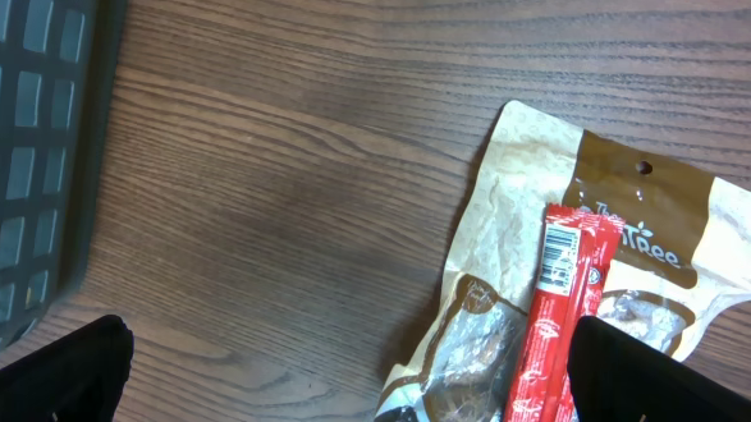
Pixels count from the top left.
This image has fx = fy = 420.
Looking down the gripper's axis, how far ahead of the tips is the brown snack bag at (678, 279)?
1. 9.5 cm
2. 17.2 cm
1
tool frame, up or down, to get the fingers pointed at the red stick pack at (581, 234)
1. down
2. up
1
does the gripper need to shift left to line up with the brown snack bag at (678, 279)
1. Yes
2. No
2
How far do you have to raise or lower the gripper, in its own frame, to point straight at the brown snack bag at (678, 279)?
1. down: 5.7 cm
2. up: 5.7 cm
1
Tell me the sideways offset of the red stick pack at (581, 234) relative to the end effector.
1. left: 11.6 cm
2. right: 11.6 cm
2
